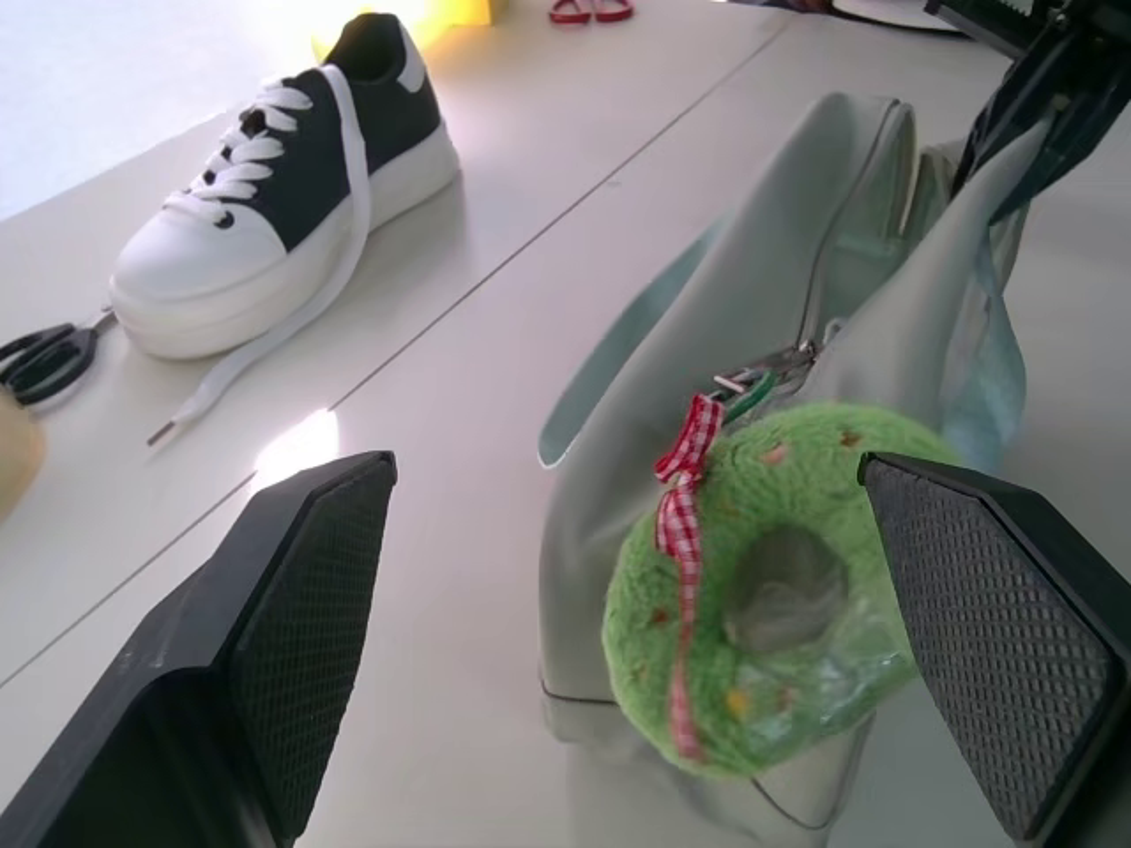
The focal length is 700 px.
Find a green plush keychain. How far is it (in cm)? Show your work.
Location: (790, 652)
Endpoints: (732, 773), (806, 404)
Span in pixels = sqrt((806 - 732)^2 + (773 - 404)^2) = 376 px
True span ≈ 6.7 cm
Distance from the camera = focal length * true span / span in pixels = 700 * 6.7 / 376 = 12.5 cm
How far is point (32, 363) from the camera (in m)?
0.39
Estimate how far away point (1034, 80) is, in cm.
22.7
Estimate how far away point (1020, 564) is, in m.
0.07
